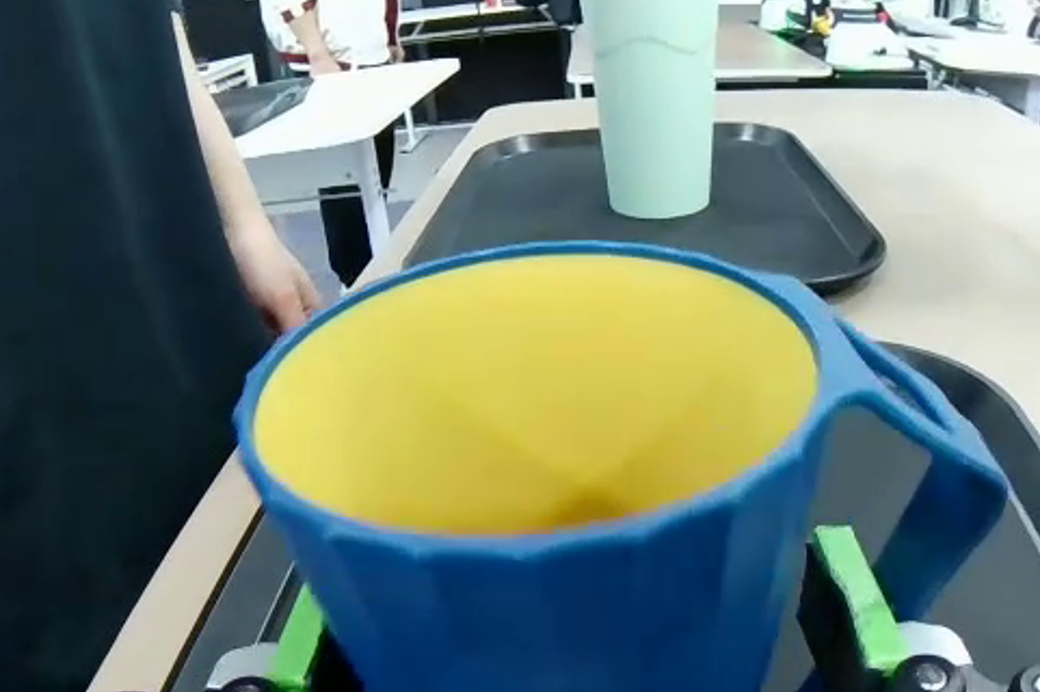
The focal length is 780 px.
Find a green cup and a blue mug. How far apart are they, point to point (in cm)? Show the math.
Green cup: pixel (647, 7), depth ≈ 41.7 cm
Blue mug: pixel (513, 602), depth ≈ 7.2 cm
Difference across the image ≈ 21.7 cm
Depth difference = 41.7 − 7.2 = 34.5 cm
Distance = √(difference across the image² + depth difference²) = √(21.7² + 34.5²) = 40.8 cm
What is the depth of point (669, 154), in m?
0.467
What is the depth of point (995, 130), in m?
0.678
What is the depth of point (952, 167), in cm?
56.7
